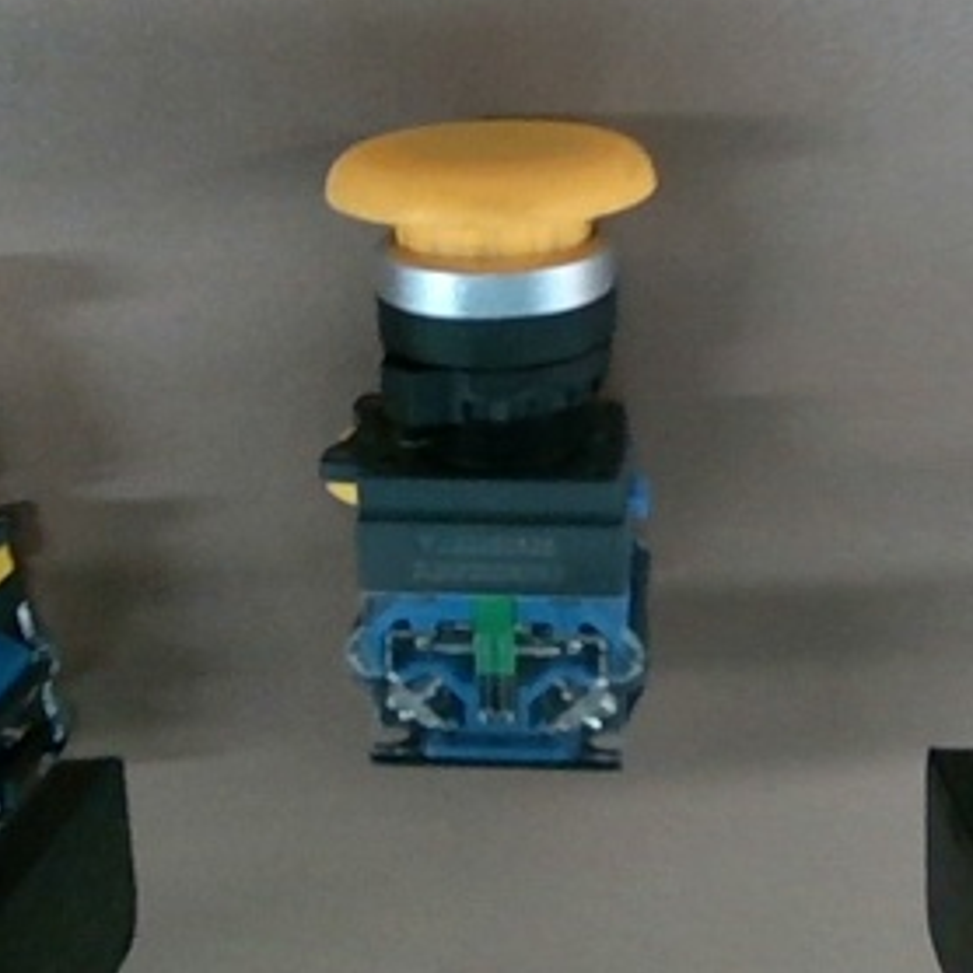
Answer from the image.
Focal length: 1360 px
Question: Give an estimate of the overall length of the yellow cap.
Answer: roughly 4 cm

